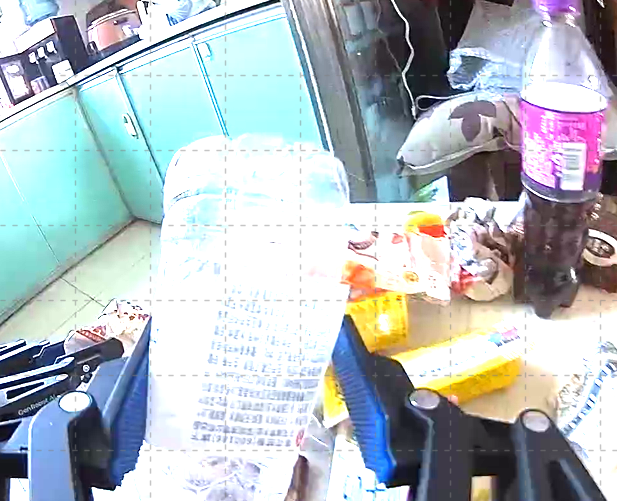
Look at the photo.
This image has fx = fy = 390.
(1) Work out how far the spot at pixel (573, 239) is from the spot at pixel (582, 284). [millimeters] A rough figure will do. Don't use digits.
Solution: Eighty-nine millimetres
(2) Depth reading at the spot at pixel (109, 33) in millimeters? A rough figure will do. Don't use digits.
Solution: One thousand three hundred twenty-eight millimetres
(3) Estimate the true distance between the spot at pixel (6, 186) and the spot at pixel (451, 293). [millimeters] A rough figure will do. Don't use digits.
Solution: One thousand six hundred five millimetres
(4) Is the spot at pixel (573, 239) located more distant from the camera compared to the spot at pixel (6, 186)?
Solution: No
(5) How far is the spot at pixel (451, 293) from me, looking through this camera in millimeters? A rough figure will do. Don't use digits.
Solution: Three hundred forty-two millimetres
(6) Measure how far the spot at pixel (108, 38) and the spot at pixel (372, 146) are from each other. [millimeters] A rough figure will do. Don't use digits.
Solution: One thousand three hundred seventy-three millimetres
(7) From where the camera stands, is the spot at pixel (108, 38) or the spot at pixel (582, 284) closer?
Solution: The spot at pixel (582, 284)
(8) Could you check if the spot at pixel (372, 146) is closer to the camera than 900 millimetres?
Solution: Yes
